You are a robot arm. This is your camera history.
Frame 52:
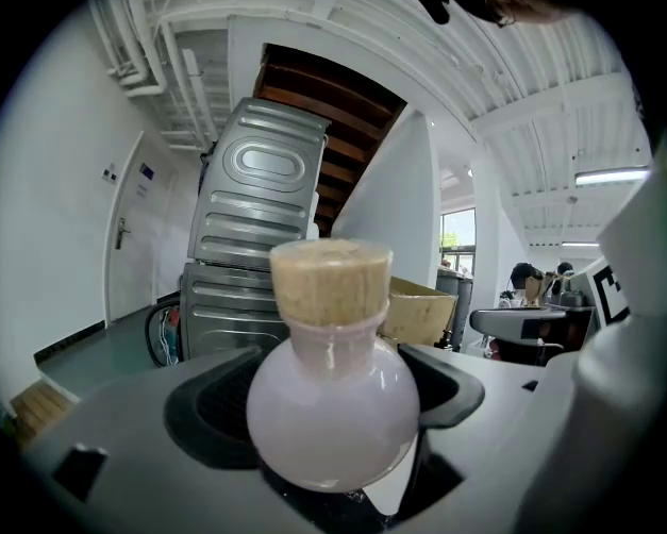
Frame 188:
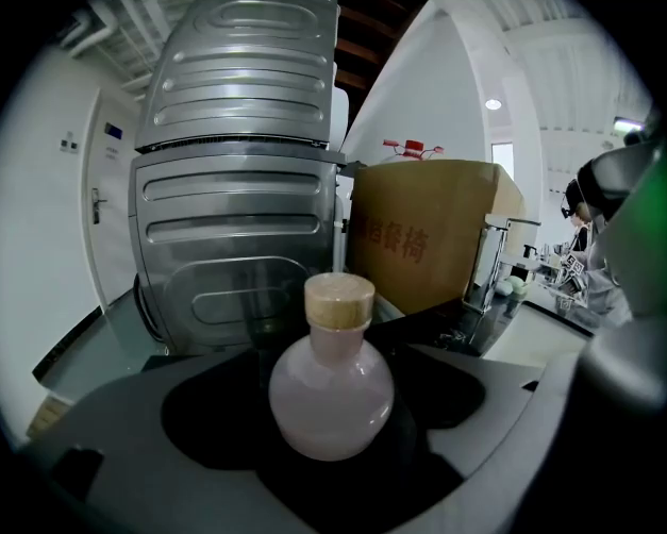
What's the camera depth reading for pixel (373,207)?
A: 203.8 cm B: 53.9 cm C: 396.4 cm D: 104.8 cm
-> B
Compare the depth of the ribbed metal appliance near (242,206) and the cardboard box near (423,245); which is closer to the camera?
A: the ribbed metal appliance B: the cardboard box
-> A
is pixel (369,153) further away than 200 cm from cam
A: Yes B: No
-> B
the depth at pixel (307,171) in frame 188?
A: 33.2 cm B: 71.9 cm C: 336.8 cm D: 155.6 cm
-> A
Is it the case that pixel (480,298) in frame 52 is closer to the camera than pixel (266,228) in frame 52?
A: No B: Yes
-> A
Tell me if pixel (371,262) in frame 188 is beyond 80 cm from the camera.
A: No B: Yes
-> A
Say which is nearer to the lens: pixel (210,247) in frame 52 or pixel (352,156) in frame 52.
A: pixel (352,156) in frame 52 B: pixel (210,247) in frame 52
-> B
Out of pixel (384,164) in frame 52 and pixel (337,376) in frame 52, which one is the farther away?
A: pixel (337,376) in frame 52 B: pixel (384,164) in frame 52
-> B
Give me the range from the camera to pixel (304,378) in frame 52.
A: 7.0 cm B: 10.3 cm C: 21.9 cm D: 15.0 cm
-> A
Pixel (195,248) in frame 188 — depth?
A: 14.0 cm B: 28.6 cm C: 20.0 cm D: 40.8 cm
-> B
